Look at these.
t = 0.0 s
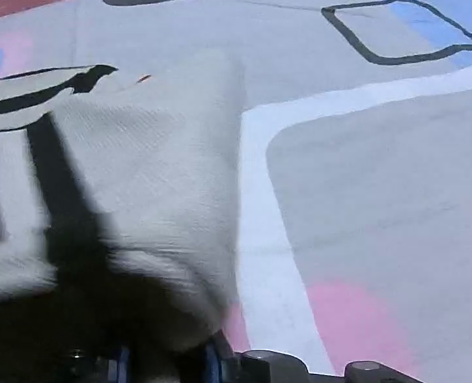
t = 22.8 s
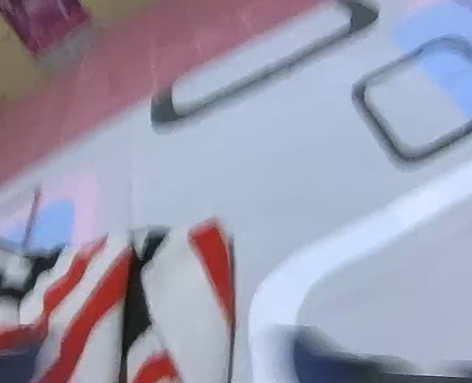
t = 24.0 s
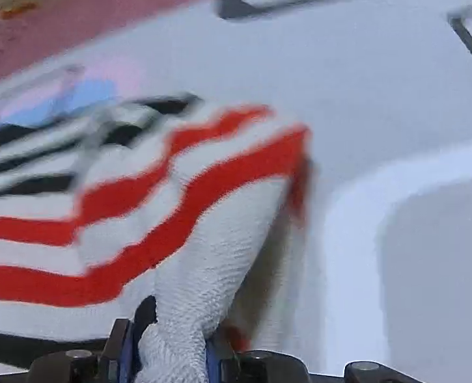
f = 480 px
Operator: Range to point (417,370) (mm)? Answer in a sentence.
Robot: The camera is 163 mm from point (417,370).
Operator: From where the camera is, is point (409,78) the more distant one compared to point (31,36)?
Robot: no
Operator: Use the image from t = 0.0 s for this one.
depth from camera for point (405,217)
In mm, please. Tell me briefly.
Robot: About 197 mm.
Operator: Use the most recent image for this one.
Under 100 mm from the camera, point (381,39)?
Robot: no
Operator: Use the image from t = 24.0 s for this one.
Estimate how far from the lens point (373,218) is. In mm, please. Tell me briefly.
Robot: Close to 222 mm.
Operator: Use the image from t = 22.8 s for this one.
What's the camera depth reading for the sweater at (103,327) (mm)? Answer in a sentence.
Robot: It's 282 mm away.
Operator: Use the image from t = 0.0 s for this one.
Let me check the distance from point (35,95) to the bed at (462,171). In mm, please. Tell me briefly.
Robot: 253 mm
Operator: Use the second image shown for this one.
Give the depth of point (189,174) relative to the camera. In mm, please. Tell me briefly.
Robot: 403 mm from the camera.
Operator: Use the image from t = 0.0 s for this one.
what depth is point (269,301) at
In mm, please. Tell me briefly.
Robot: Depth: 170 mm.
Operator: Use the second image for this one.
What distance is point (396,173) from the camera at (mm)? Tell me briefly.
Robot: Roughly 298 mm.
